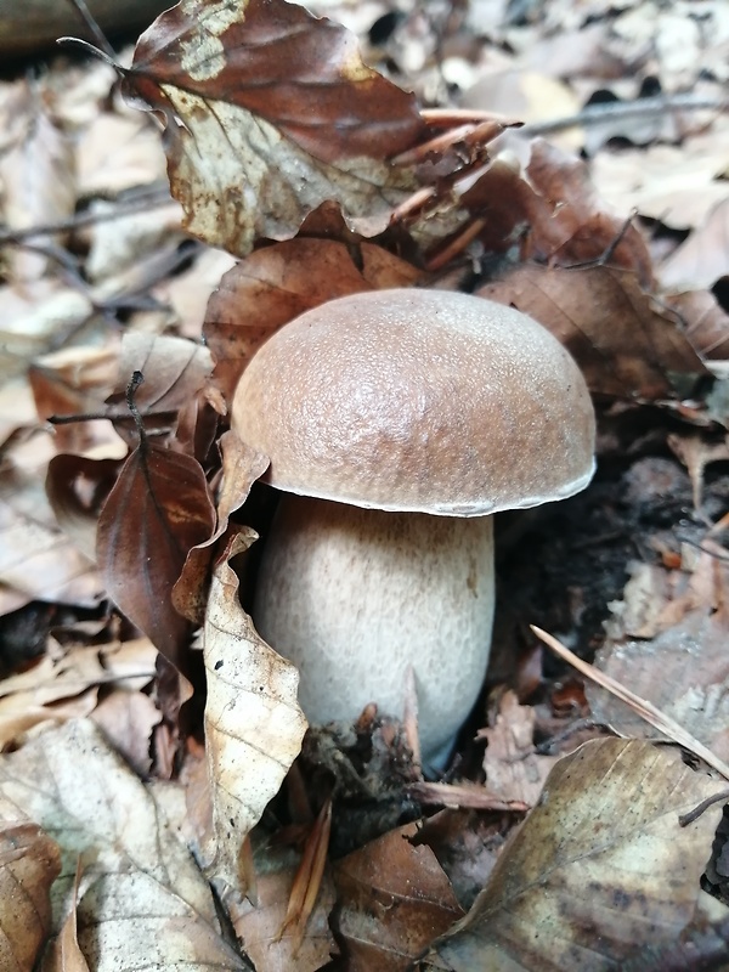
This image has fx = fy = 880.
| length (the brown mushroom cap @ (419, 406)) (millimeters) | 64 |
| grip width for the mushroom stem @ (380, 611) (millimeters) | 50 |
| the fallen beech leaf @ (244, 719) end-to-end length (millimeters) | 61 |
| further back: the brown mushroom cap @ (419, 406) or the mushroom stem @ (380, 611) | mushroom stem |
